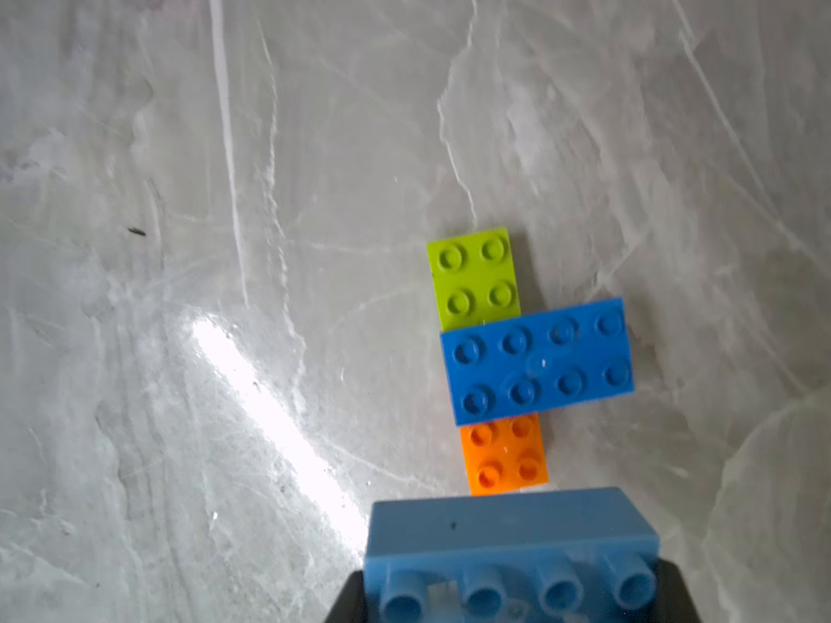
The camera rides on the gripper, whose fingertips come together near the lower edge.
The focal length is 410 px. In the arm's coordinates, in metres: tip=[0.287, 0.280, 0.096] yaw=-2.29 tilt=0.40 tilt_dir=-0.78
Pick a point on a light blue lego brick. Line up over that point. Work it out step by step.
Light blue lego brick: pixel (507, 583)
Spot straight below the gripper: (464, 596)
Gap right in the picture ≈ 0.009 m
Gap up in the picture ≈ 0.008 m
Picture right, in the arm's axes = (cos(yaw), sin(yaw)) = (cos(-2.29), sin(-2.29)) = (-0.659, -0.752)
Picture up, in the arm's axes = (-sin(yaw), cos(yaw)) = (0.752, -0.659)
Move = gap right × picture right + gap up × picture up = 0.009 × (-0.659, -0.752) + 0.008 × (0.752, -0.659) = (0.000, -0.012) m
Goal = tip + move = (0.287, 0.280) + (0.000, -0.012) = (0.287, 0.268) m
Length of the move = √(0.000² + (-0.012)²) = 0.012 m
Lined up to begin with (within 0.02 m)? 0.012 < 0.02, so yes
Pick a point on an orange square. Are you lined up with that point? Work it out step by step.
Orange square: pixel (503, 446)
Spot straight below the gripper: (464, 596)
Gap right in the picture ≈ 0.017 m
Gap up in the picture ≈ 0.016 m
Picture right, in the arm's axes = (cos(yaw), sin(yaw)) = (cos(-2.29), sin(-2.29)) = (-0.659, -0.752)
Picture up, in the arm's axes = (-sin(yaw), cos(yaw)) = (0.752, -0.659)
Move = gap right × picture right + gap up × picture up = 0.017 × (-0.659, -0.752) + 0.016 × (0.752, -0.659) = (0.001, -0.023) m
Goal = tip + move = (0.287, 0.280) + (0.001, -0.023) = (0.288, 0.257) m
Length of the move = √(0.001² + (-0.023)²) = 0.023 m
Lined up (within 0.02 m)? 0.023 ≥ 0.02, so no
